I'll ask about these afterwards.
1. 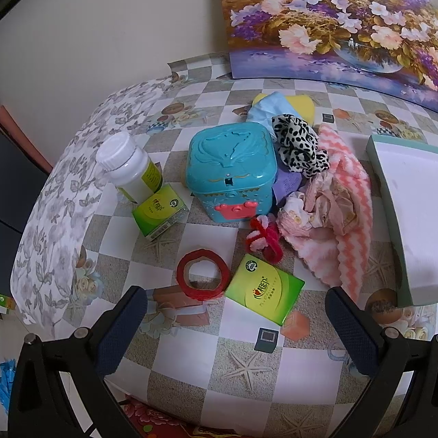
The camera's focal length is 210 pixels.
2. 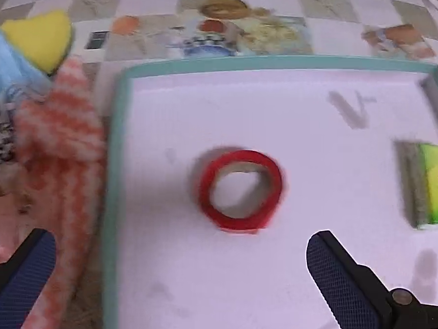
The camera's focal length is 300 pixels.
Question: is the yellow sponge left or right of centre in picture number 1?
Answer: right

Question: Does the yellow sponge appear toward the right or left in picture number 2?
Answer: left

